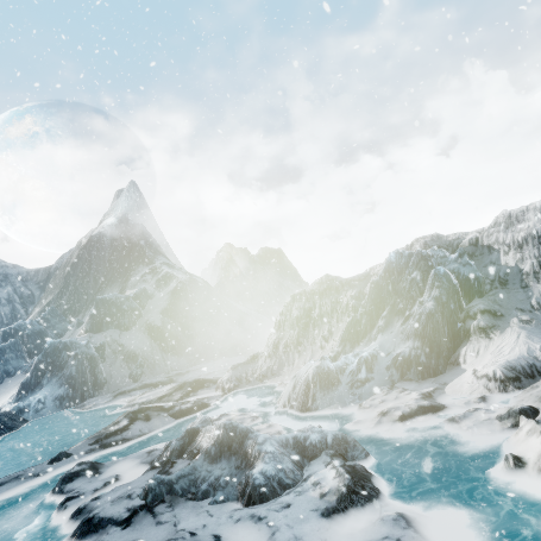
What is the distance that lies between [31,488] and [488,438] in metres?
13.1

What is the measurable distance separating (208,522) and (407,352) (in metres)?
9.50

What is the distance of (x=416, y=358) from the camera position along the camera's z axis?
44.7 ft

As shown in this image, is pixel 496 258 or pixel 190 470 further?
pixel 496 258

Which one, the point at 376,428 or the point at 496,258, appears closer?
the point at 376,428

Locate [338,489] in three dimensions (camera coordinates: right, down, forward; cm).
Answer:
(116, 374, 654)

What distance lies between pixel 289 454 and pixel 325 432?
3.07ft

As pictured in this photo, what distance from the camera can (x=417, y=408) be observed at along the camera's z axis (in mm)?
9949

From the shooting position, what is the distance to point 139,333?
139ft

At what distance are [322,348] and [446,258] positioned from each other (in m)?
8.01

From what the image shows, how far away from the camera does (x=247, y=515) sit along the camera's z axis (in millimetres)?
6805

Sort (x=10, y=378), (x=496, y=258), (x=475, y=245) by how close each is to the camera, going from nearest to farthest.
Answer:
(x=496, y=258)
(x=475, y=245)
(x=10, y=378)

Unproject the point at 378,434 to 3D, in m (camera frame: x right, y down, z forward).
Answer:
(2.71, 4.11, 9.51)

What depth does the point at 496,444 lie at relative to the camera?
25.0 feet

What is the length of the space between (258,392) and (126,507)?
12027 millimetres

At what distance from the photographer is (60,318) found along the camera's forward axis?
176ft

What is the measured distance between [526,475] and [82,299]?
59.3 m

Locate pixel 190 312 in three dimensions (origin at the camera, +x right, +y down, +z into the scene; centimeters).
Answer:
(-920, 486, 4458)

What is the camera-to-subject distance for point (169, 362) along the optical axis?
3899 cm

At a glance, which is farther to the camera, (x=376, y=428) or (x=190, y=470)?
(x=376, y=428)

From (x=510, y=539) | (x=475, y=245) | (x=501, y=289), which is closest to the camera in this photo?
(x=510, y=539)

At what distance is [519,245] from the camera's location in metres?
15.4

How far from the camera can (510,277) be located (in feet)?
49.5
